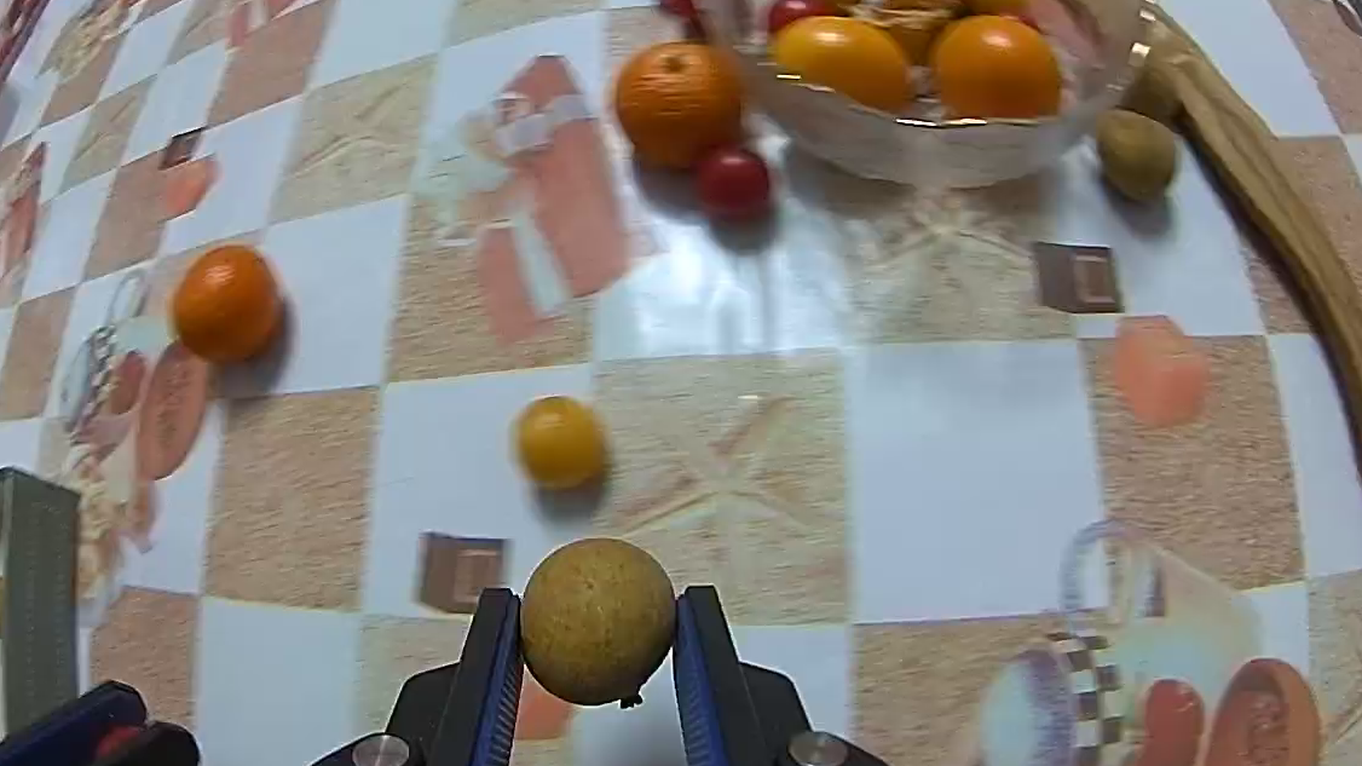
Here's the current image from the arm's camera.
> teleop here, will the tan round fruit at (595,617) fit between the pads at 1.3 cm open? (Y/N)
N
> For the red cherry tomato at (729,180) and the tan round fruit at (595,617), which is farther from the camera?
the red cherry tomato
